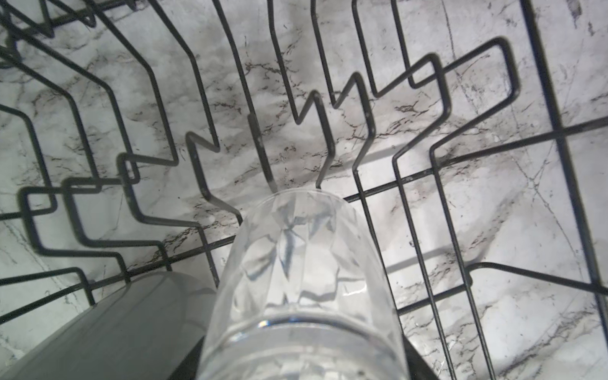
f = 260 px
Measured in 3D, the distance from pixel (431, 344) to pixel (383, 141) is 14 cm.
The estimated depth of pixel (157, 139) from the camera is 17 cm.
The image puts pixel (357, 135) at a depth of 18 cm.
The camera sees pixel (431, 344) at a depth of 19 cm.
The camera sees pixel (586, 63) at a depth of 20 cm.
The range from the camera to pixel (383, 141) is 18 cm.
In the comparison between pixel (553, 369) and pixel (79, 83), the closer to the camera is pixel (79, 83).
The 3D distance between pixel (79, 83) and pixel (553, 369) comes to 39 cm.
